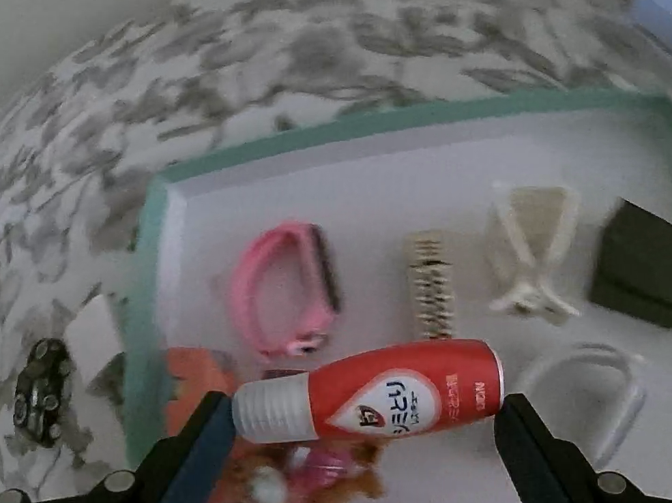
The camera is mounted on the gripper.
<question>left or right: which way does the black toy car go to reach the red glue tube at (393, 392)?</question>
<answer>Right</answer>
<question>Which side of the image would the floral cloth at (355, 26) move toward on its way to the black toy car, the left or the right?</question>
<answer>Left</answer>
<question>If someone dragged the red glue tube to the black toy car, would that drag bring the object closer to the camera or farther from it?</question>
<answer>Farther</answer>
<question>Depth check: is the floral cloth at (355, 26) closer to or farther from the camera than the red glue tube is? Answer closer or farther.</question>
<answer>Farther</answer>
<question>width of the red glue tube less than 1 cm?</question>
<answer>Nope</answer>
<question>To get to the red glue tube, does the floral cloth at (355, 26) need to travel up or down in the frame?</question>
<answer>Down</answer>
